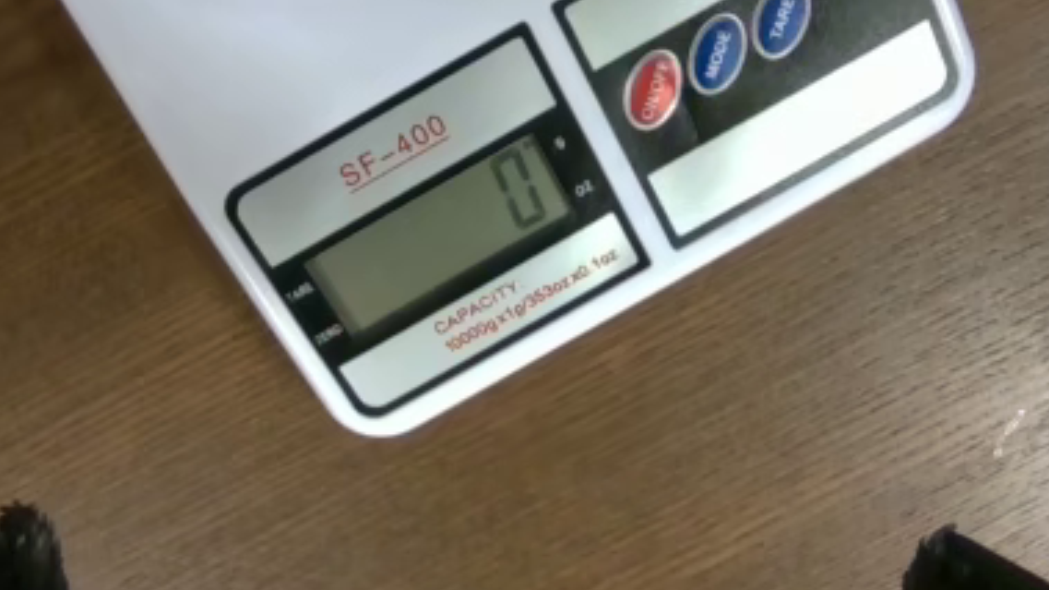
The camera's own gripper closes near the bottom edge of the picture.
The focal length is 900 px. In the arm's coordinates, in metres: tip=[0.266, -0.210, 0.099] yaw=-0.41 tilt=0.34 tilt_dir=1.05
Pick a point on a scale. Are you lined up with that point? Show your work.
Scale: pixel (513, 6)
Spot straight below the gripper: (477, 367)
Error right in the image ~ 0.007 m
Error up in the image ~ 0.072 m
Image right, in the arm's axes = (cos(yaw), sin(yaw)) = (cos(-0.41), sin(-0.41)) = (0.917, -0.399)
Image up, in the arm's axes = (-sin(yaw), cos(yaw)) = (0.399, 0.917)
Move = error right * image right + error up * image up = 0.007 * (0.917, -0.399) + 0.072 * (0.399, 0.917) = (0.035, 0.063) m
New position = tip + move = (0.266, -0.210) + (0.035, 0.063) = (0.301, -0.147) m
Distance to move = sqrt(0.035**2 + 0.063**2) = 0.072 m
Lined up (within 0.02 m)? 0.072 >= 0.02, so no
